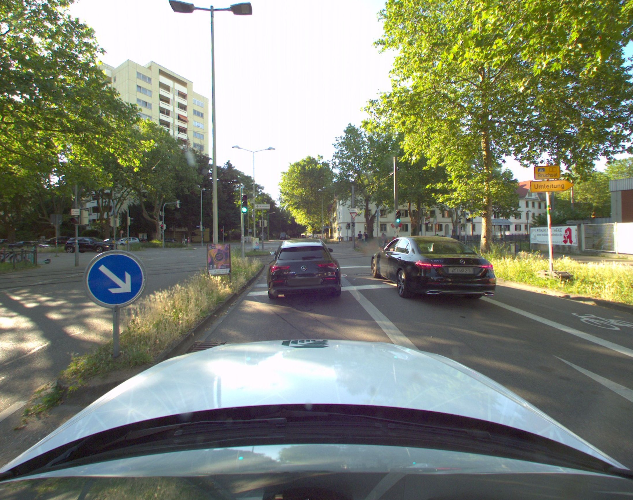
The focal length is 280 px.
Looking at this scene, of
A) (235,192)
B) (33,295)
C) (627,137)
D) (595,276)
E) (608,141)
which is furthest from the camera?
(235,192)

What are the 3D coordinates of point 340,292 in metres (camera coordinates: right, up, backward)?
(0.54, -0.98, -6.75)

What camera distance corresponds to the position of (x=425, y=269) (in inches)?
230

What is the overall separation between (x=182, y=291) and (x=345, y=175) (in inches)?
1511

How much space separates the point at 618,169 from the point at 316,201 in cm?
8505

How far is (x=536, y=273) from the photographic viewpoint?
30.9 ft

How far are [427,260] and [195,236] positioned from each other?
63.6 metres

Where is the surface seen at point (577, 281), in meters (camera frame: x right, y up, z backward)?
(6.94, -0.80, -8.00)

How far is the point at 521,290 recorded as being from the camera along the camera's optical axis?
7904mm

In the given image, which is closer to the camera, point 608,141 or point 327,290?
point 327,290

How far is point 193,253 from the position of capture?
23.4 metres

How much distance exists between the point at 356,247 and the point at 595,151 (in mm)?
20386

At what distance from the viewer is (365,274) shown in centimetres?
1037

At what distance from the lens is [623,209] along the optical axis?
20880mm

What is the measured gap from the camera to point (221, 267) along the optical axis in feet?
26.4

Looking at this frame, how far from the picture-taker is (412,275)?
6174 millimetres

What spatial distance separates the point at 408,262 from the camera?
6484 mm

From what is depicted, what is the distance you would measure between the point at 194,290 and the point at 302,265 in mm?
2420

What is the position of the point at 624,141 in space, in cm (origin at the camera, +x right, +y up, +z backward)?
(1426, 502, -1365)

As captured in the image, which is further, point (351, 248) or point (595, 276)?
point (351, 248)

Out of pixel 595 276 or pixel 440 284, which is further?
pixel 595 276

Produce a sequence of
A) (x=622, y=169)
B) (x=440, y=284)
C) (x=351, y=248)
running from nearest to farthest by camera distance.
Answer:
1. (x=440, y=284)
2. (x=351, y=248)
3. (x=622, y=169)

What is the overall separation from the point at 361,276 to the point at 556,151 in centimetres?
1515
